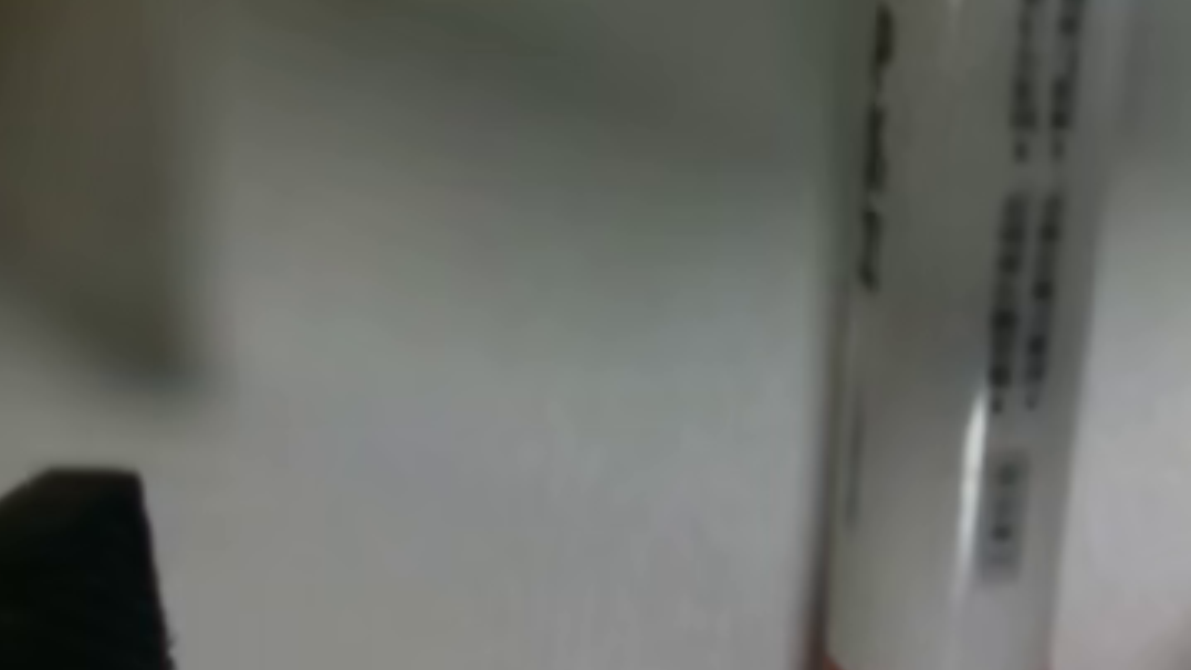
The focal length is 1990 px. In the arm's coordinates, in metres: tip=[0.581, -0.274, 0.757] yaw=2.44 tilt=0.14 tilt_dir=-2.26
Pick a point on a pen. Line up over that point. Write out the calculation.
Pen: pixel (993, 144)
Spot straight below the gripper: (943, 547)
Gap right in the image ~ 0.003 m
Gap up in the image ~ 0.027 m
Image right, in the arm's axes = (cos(yaw), sin(yaw)) = (cos(2.44), sin(2.44)) = (-0.764, 0.645)
Image up, in the arm's axes = (-sin(yaw), cos(yaw)) = (-0.645, -0.764)
Move = gap right * image right + gap up * image up = 0.003 * (-0.764, 0.645) + 0.027 * (-0.645, -0.764) = (-0.020, -0.019) m
New position = tip + move = (0.581, -0.274) + (-0.020, -0.019) = (0.561, -0.293) m
Length of the move = sqrt((-0.020)**2 + (-0.019)**2) = 0.028 m
Lined up before the move (within 0.02 m)? 0.028 >= 0.02, so no
